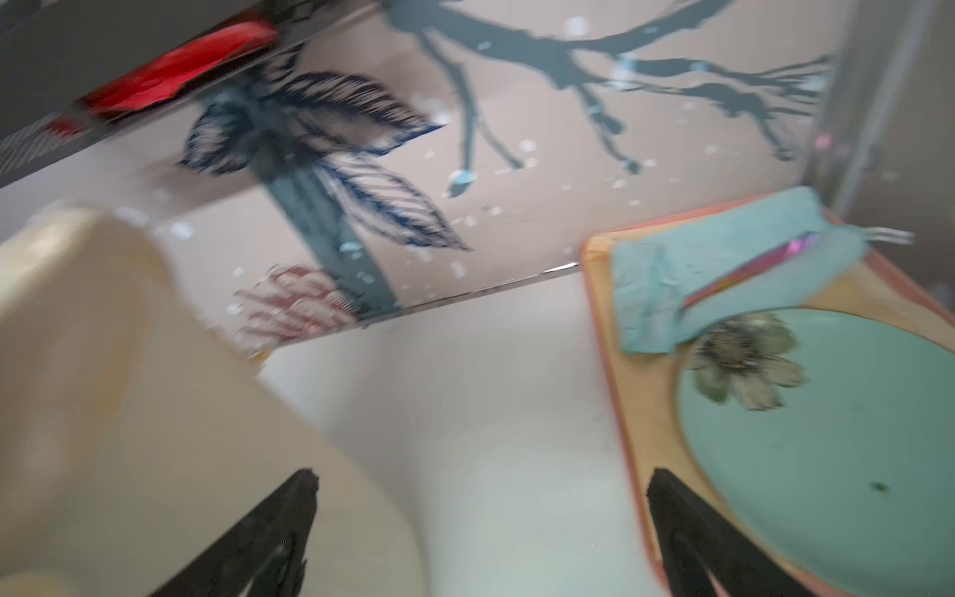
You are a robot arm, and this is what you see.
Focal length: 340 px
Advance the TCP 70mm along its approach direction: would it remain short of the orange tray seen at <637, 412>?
Yes
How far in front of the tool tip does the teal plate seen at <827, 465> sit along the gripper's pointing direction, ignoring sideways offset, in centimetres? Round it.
Estimated 10cm.
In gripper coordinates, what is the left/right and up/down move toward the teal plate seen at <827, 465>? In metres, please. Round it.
In the gripper's frame, pointing the fingers straight at the teal plate seen at <827, 465> calls for a shift of 0.24m to the right and 0.11m down.
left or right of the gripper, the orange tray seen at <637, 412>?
Right, that's it.
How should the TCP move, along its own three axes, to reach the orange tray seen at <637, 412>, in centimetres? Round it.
Go 14cm to the right, 13cm down and 16cm forward.
